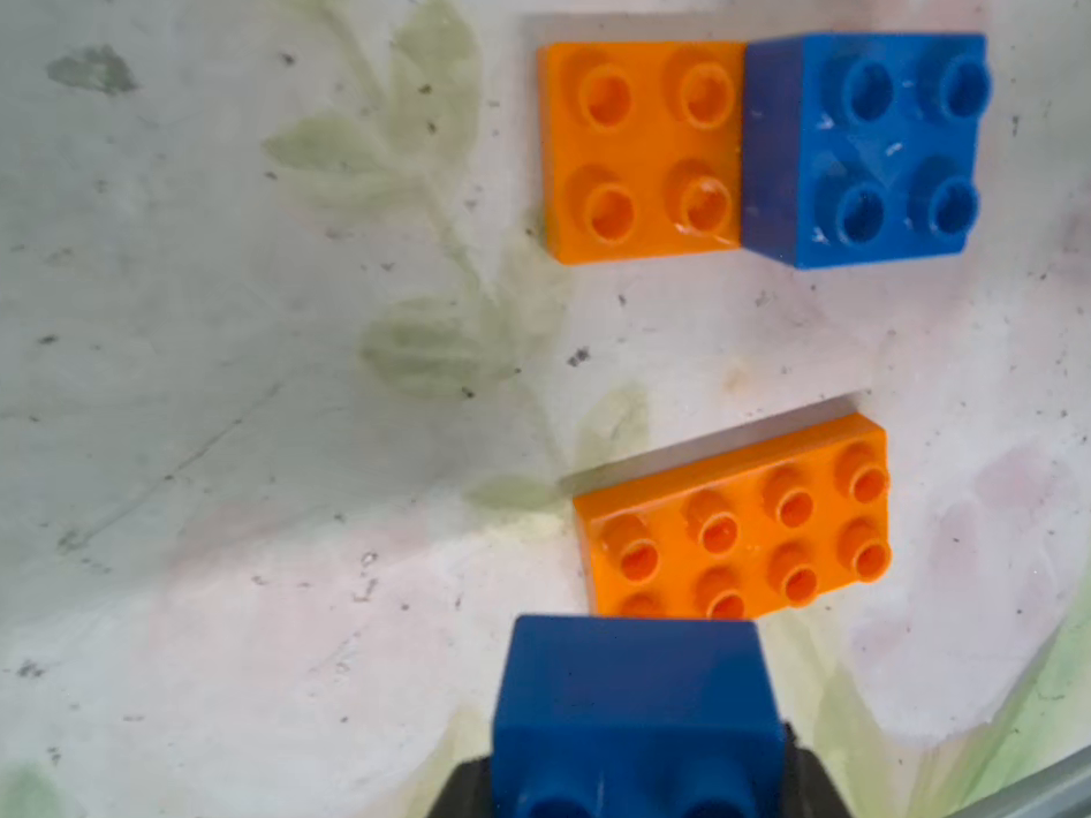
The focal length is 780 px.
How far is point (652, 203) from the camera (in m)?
0.127
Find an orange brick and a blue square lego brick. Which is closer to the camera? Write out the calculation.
Orange brick: at (757, 529), depth ≈ 15.3 cm
Blue square lego brick: at (635, 720), depth ≈ 8.3 cm
Depths: 8.3 < 15.3
Answer: blue square lego brick
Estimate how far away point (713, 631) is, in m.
0.098
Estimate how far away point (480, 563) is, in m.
0.146
